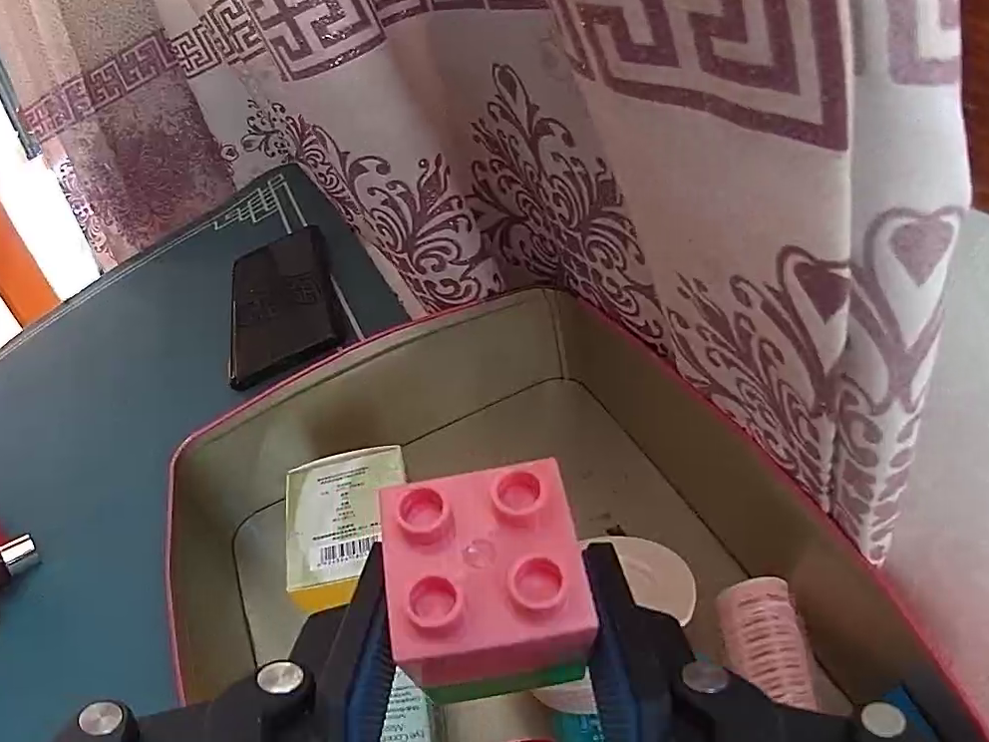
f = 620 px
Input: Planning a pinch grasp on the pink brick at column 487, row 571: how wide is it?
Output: 33 mm
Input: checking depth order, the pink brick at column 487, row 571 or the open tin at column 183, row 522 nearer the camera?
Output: the pink brick
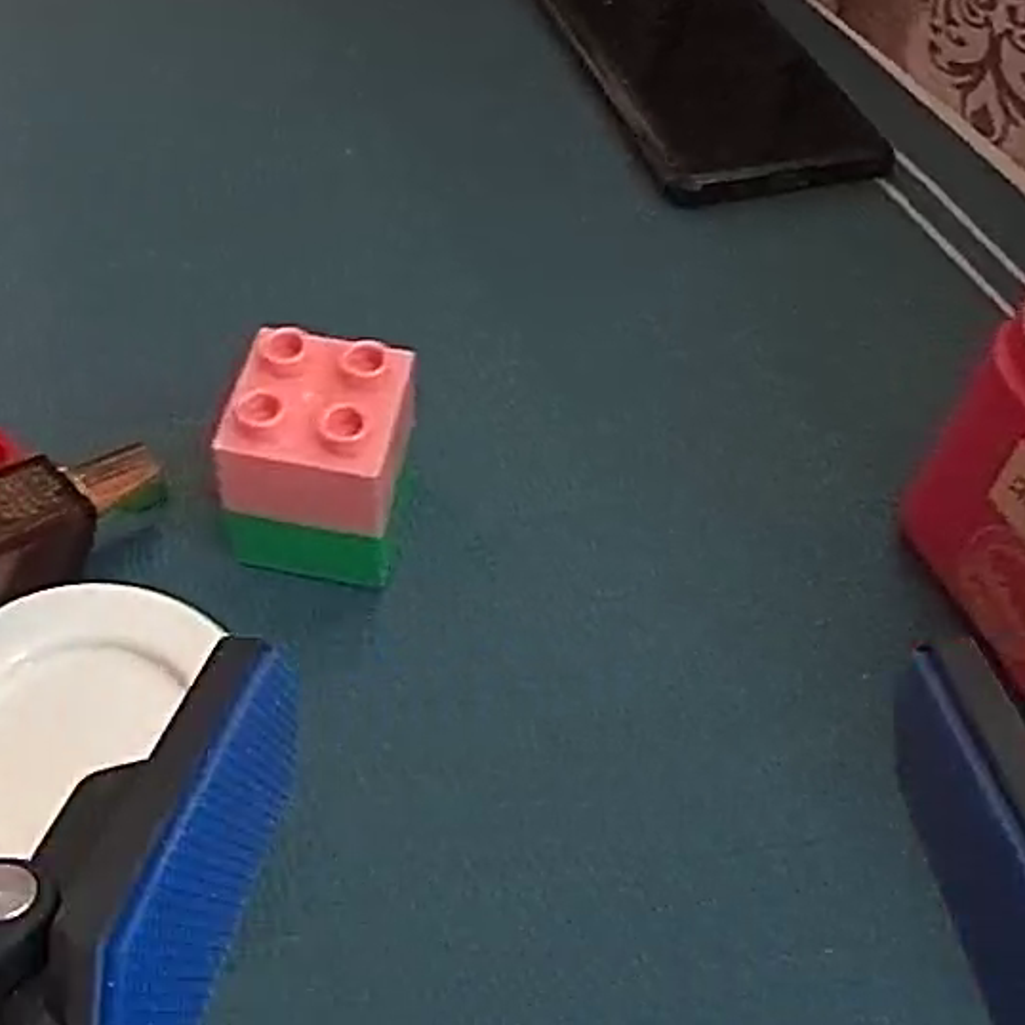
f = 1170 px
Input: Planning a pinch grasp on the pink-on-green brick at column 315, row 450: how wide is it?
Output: 35 mm
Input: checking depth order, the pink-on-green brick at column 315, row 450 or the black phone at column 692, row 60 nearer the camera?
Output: the pink-on-green brick
